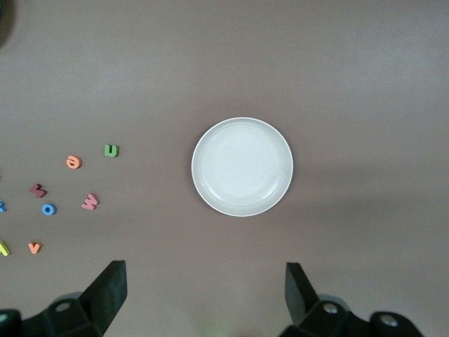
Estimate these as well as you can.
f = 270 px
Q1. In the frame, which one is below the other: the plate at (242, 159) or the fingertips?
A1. The fingertips

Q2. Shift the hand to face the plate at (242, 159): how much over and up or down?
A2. Right: 4.7 cm and up: 3.5 cm

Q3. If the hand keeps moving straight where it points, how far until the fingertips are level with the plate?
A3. 38.8 cm

